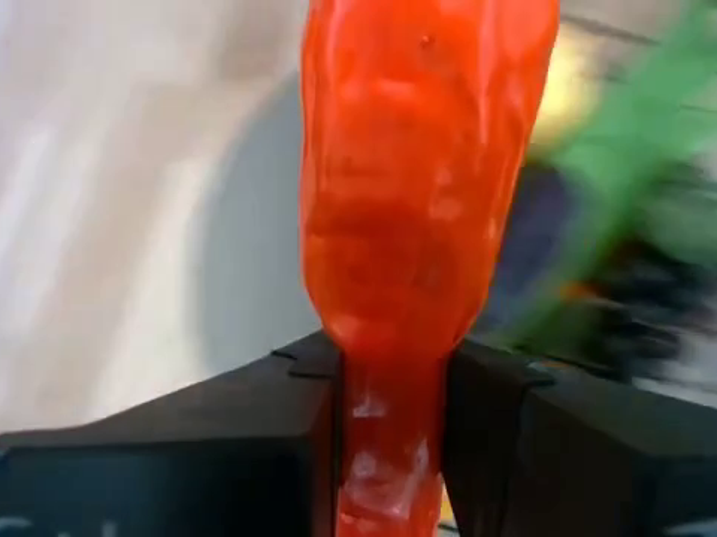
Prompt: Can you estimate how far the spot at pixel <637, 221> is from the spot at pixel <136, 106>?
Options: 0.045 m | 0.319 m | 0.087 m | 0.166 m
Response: 0.319 m

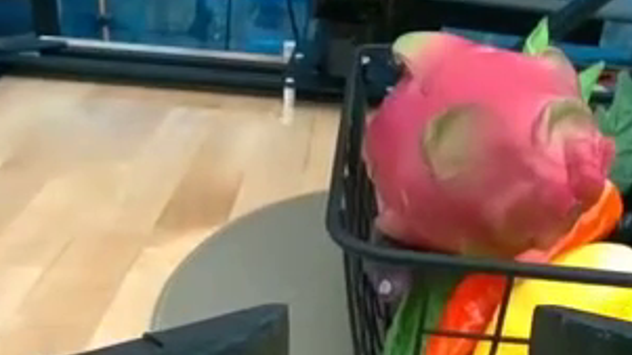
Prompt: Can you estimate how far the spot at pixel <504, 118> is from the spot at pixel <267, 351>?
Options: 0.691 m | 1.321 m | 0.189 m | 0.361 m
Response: 0.189 m

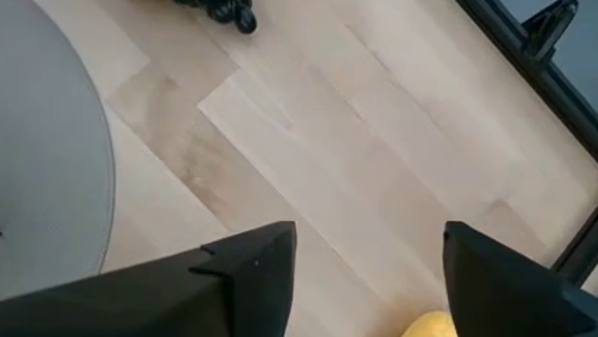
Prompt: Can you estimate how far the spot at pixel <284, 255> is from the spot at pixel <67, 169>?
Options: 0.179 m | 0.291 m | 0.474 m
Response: 0.291 m

